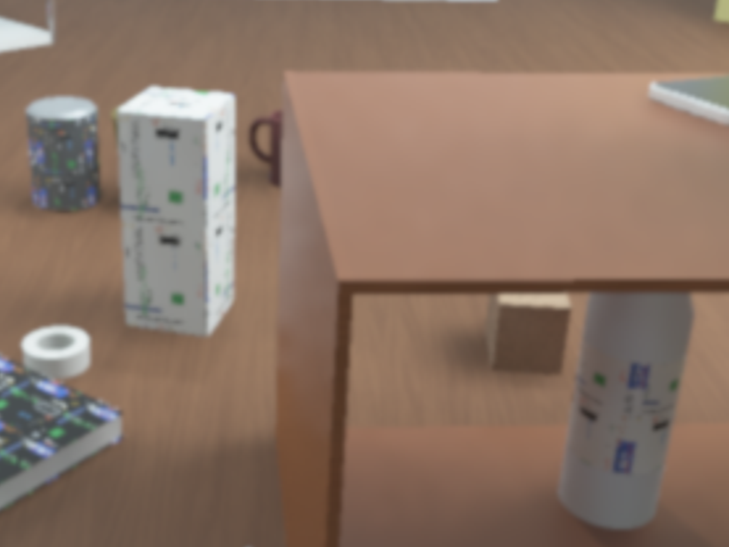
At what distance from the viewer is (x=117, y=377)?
0.813 metres

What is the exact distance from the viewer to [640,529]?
0.674m

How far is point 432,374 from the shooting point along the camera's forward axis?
0.848 meters

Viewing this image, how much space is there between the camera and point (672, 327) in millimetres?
620

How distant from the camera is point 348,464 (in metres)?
0.717

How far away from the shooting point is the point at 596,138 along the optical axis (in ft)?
1.788

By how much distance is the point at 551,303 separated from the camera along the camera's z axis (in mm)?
839
